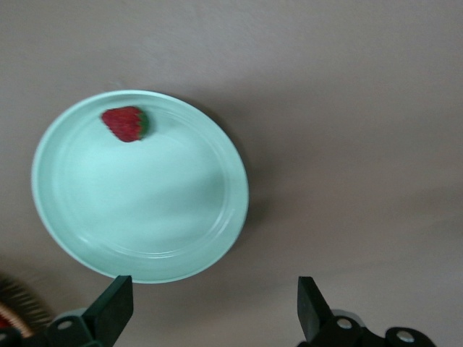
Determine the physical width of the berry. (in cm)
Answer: 3.3
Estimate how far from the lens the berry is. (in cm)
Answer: 23.7
